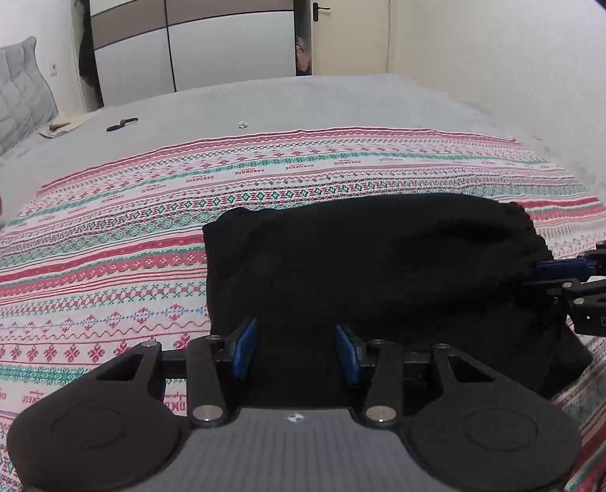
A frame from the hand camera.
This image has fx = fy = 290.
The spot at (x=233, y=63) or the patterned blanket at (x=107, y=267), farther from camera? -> The spot at (x=233, y=63), by depth.
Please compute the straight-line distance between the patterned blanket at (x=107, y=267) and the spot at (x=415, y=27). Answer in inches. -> About 101.6 in.
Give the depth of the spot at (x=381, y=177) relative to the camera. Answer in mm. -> Around 359 mm.
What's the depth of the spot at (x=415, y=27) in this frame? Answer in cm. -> Depth: 174.5 cm.
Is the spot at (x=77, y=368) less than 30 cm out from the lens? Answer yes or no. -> Yes.
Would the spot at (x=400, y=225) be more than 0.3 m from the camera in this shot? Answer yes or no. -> No.
